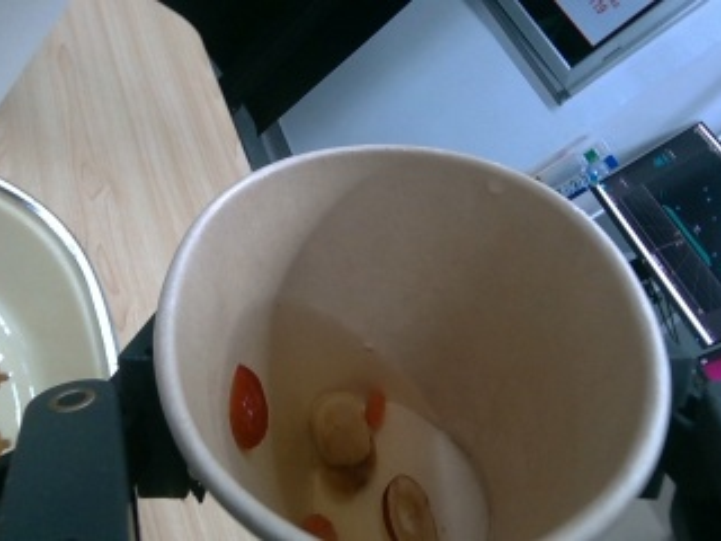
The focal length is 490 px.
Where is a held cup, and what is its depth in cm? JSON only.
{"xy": [415, 339], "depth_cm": 12.5}
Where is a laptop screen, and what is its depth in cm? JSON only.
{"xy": [719, 260], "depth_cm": 145.0}
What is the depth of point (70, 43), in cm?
40.1
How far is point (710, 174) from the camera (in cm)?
148.3
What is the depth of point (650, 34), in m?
1.198
